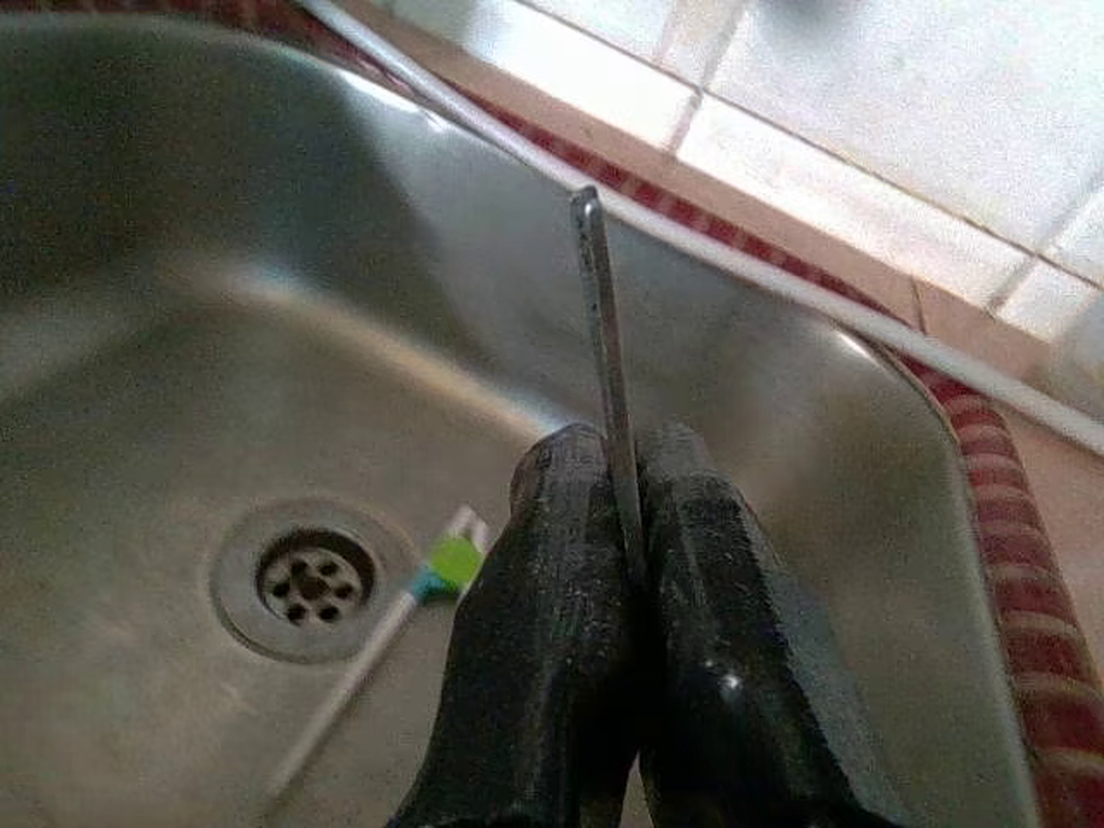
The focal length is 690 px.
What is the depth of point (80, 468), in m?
0.292
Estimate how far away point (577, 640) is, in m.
0.057
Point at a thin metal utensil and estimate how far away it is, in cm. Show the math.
Position in the image: (589, 214)
Endpoints: (583, 189), (642, 588)
Apparent size = √((642 − 583)² + (588 − 189)²) = 403 px
Actual size ≈ 4.2 cm
Distance = focal length × actual size / apparent size = 690 × 4.2 / 403 = 7.2 cm
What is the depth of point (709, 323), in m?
0.319
